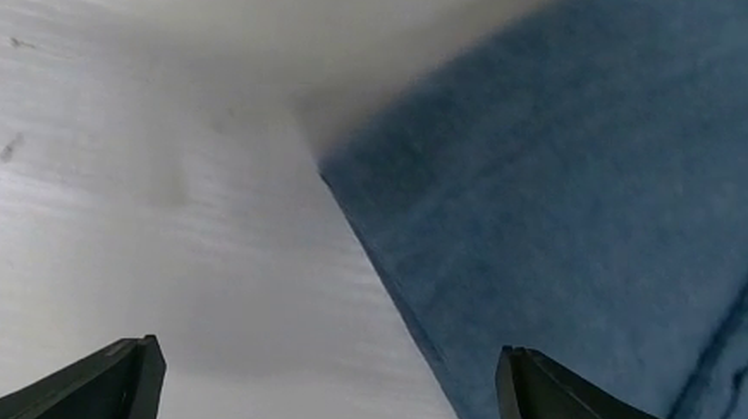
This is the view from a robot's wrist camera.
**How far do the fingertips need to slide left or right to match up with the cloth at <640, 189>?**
right 8.4 cm

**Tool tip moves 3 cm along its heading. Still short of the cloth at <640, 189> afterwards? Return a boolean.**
true

